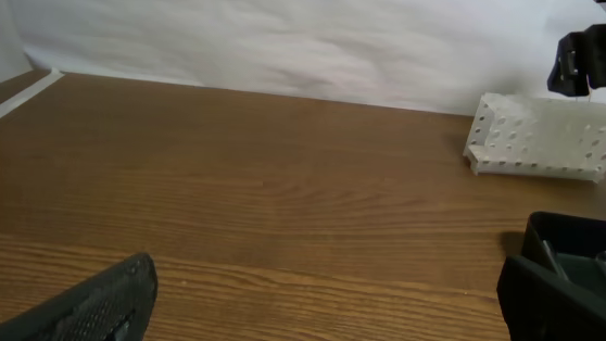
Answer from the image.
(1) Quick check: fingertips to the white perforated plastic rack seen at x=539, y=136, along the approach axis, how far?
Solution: Around 0.338 meters
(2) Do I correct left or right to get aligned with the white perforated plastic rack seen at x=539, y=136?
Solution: Right
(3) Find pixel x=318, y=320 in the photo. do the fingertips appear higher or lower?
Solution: Higher
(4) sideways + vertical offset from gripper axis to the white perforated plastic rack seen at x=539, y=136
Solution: Right: 0.260 meters, down: 0.110 meters
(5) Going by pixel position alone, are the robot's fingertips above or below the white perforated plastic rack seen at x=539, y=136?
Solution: Below
